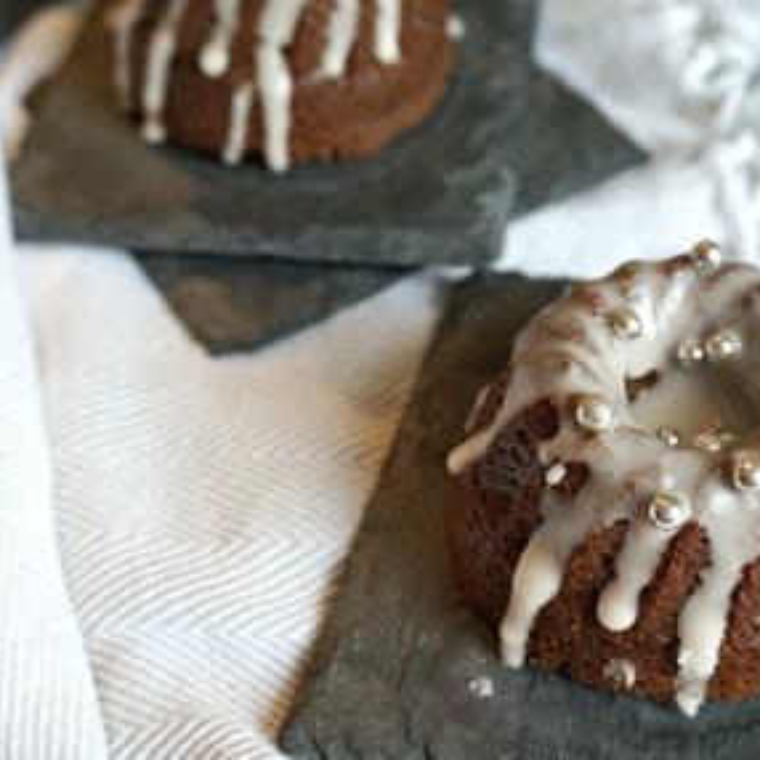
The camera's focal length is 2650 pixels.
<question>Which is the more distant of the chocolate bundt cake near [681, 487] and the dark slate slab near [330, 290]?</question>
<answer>The dark slate slab.</answer>
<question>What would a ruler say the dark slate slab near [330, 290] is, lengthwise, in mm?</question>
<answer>Approximately 126 mm.</answer>
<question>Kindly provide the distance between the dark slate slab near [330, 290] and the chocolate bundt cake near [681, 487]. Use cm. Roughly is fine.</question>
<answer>Approximately 17 cm.</answer>
